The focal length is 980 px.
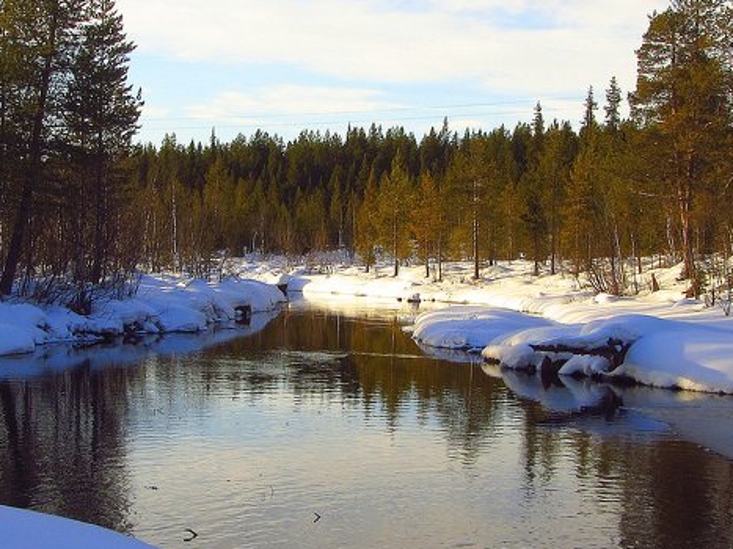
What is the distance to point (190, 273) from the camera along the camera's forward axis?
63686 mm

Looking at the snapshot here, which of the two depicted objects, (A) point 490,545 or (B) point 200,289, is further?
(B) point 200,289

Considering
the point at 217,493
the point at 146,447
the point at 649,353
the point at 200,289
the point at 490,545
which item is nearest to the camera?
the point at 490,545

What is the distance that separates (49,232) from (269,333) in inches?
408

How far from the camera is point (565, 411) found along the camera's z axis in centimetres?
1917

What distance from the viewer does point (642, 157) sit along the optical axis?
3993 centimetres

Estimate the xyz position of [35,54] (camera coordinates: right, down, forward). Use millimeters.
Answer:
(-11264, -7487, 32951)

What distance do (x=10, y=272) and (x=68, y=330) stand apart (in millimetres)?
2990

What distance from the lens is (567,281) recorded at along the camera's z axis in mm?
54885

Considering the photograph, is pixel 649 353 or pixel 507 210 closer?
pixel 649 353

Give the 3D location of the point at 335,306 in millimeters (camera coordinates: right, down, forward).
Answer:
(-1822, 1842, 55703)

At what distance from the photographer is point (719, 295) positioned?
36.9 m

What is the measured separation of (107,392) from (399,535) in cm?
1153

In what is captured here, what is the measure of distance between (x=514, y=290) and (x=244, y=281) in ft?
52.2

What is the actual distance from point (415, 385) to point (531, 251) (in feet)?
157

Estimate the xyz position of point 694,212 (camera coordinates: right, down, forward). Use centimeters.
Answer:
(1424, -269, 4261)

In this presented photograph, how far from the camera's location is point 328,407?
63.4 ft

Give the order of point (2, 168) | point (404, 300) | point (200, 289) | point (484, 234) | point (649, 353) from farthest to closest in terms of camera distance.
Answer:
point (484, 234) > point (404, 300) > point (200, 289) > point (2, 168) > point (649, 353)

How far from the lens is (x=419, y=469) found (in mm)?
13847

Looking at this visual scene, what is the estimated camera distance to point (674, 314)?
31.6m

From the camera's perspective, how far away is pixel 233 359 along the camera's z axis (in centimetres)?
2717

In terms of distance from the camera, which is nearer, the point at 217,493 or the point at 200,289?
the point at 217,493

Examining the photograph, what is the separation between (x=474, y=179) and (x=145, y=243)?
23432mm
